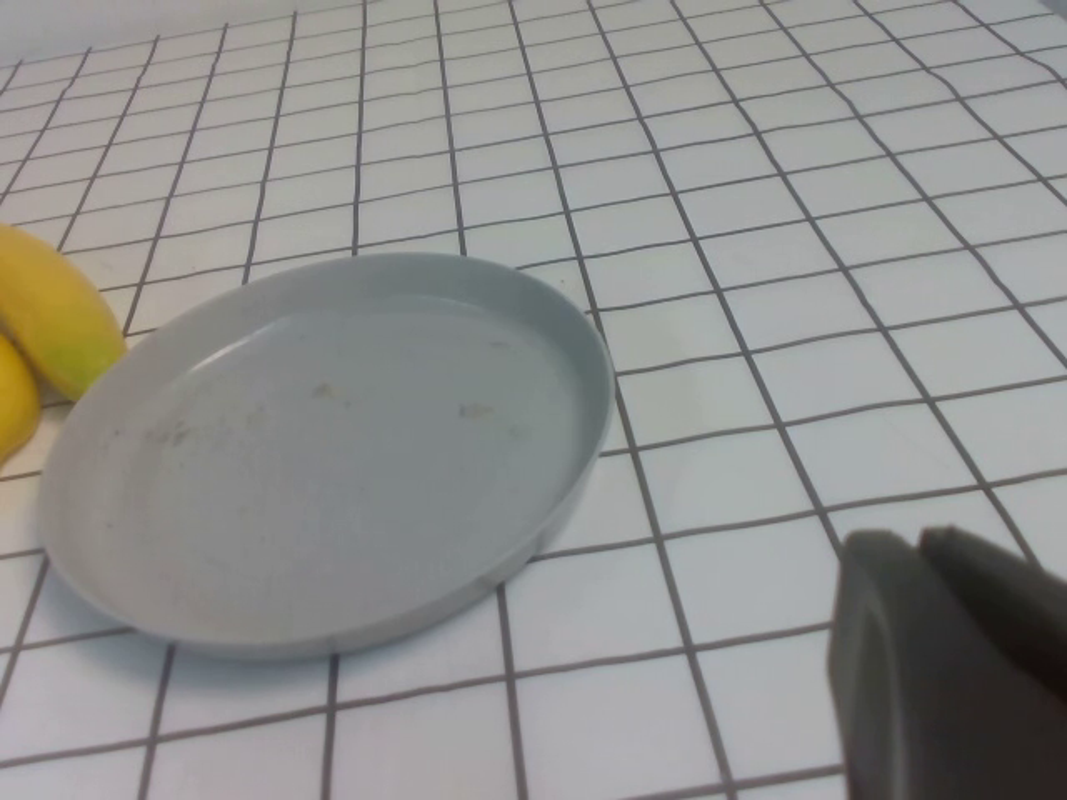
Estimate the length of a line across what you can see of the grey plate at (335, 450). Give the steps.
Real size ≈ 18.6 cm
Opposite edges: (40, 541), (612, 377)
Apparent size = √((612 − 40)² + (541 − 377)²) = 595 px
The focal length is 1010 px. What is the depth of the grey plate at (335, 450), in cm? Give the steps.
Distance from the camera = focal length × real size ÷ apparent size = 1010 × 18.6 ÷ 595 = 31.6 cm
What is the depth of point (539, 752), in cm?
25.4
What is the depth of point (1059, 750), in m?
0.08
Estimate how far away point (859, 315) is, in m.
0.37
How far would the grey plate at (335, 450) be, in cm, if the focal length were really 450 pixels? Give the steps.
Distance from the camera = focal length × real size ÷ apparent size = 450 × 18.6 ÷ 595 = 14.1 cm
